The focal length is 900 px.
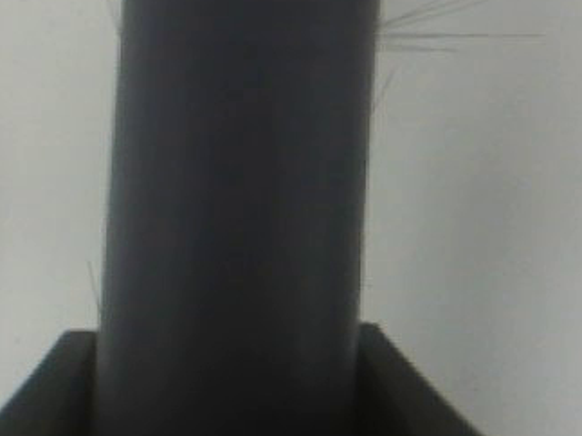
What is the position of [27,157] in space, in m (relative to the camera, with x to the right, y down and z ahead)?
(-0.071, -0.016, 0.240)

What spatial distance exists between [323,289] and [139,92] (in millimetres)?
29

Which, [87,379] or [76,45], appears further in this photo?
[76,45]

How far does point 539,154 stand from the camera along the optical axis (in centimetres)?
27.9

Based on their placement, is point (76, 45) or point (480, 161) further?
point (480, 161)

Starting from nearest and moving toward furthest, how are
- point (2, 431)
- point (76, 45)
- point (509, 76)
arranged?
point (2, 431) < point (76, 45) < point (509, 76)

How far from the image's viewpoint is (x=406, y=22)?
0.262 meters

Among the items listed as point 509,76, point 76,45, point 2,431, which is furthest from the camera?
point 509,76

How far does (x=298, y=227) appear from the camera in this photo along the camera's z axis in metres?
0.097

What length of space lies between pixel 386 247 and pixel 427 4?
0.236 ft

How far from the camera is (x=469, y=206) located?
0.275 meters

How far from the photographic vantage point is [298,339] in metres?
0.098

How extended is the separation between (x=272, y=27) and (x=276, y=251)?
0.024m

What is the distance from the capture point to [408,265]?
27.3 cm

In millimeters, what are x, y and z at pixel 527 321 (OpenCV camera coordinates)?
(71, 31, 286)

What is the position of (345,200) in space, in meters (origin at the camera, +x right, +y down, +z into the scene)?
(0.006, -0.002, 0.102)

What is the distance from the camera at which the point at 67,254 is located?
246 mm

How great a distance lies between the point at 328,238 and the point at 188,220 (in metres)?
0.016

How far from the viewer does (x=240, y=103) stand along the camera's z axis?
9.4 cm

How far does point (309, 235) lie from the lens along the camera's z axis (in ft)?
0.321

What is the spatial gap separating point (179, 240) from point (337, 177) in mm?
19

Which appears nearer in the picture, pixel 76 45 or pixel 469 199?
pixel 76 45

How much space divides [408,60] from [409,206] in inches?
1.69
